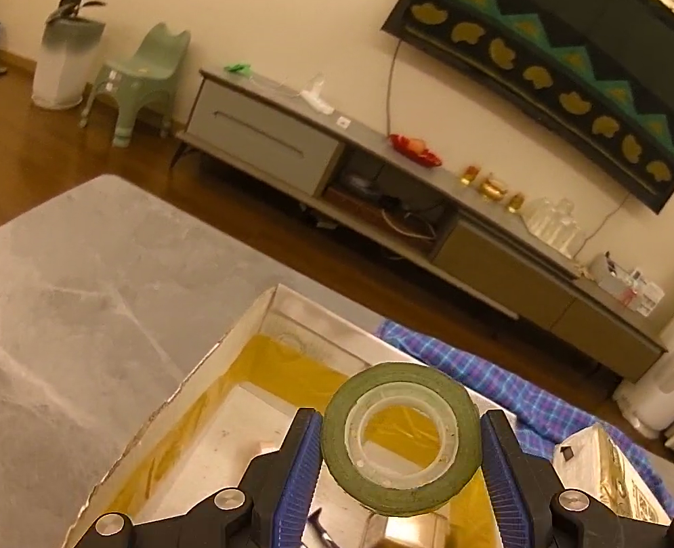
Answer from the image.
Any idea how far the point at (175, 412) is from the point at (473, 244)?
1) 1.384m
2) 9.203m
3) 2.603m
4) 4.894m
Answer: 1)
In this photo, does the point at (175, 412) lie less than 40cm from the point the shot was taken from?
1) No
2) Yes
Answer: 2)
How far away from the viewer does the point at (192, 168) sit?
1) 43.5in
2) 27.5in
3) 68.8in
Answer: 3)
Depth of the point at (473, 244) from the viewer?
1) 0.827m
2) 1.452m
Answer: 2)
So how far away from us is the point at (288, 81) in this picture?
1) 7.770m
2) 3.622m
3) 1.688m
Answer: 3)
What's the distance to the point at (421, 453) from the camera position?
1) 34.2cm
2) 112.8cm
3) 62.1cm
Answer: 1)
